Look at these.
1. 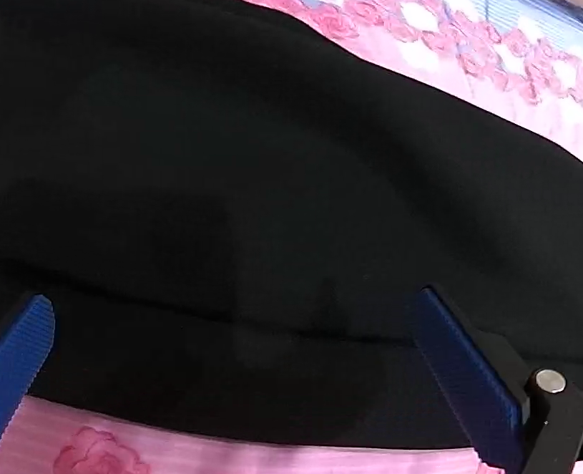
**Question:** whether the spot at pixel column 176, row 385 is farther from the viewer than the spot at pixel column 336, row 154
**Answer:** no

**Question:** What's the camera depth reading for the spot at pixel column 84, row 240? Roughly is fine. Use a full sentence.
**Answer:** The spot at pixel column 84, row 240 appears at a camera distance of 16 cm.

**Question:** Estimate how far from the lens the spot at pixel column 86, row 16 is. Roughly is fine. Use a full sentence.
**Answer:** Relative to the camera, the spot at pixel column 86, row 16 sits at a depth of 17 cm.

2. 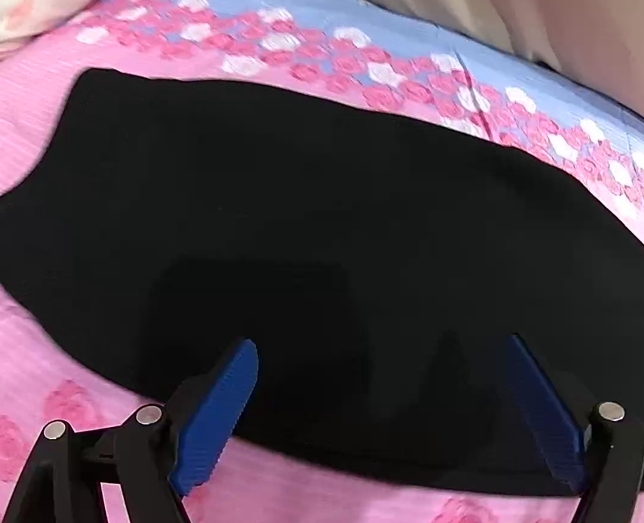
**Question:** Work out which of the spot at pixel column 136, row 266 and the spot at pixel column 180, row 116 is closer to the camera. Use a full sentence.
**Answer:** In the comparison between the spot at pixel column 136, row 266 and the spot at pixel column 180, row 116, the closer to the camera is the spot at pixel column 136, row 266.

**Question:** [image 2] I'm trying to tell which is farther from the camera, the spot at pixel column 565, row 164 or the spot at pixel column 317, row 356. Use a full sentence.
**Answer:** Measured from the camera, the farther of the spot at pixel column 565, row 164 and the spot at pixel column 317, row 356 is the spot at pixel column 565, row 164.

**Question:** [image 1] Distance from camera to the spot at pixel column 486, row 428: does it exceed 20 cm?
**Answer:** no

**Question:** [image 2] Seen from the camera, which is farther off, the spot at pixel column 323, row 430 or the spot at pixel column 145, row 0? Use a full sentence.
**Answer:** Given the spot at pixel column 323, row 430 and the spot at pixel column 145, row 0, the farther one from the lens is the spot at pixel column 145, row 0.

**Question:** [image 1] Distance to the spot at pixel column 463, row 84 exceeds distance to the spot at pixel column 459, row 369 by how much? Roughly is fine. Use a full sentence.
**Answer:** Relative to the camera, the spot at pixel column 463, row 84 is deeper than the spot at pixel column 459, row 369 by 22 cm.

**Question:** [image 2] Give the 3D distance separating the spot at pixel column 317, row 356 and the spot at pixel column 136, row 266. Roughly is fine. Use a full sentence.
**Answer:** distance from the spot at pixel column 317, row 356 to the spot at pixel column 136, row 266 is roughly 10 cm

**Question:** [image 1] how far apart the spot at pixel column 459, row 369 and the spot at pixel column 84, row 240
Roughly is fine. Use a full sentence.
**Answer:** A string stretched from the spot at pixel column 459, row 369 to the spot at pixel column 84, row 240 would measure 14 cm.

